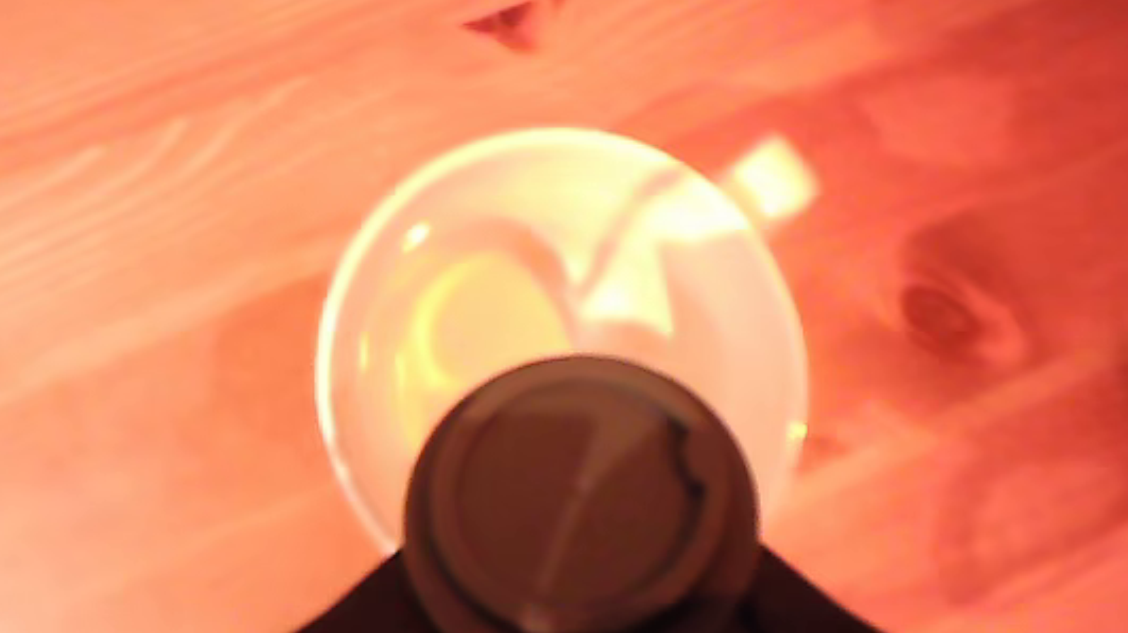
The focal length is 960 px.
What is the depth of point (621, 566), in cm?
9.3
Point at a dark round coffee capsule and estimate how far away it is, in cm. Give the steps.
Pixel: (583, 523)
Opposite edges: (434, 429), (723, 622)
Size in the image = sqrt((723 - 434)**2 + (622 - 429)**2) = 348 px
Physical size ~ 3.5 cm
Distance = focal length * physical size / size in the image = 960 * 3.5 / 348 = 9.7 cm
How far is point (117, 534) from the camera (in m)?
0.22
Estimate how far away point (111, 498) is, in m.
0.22
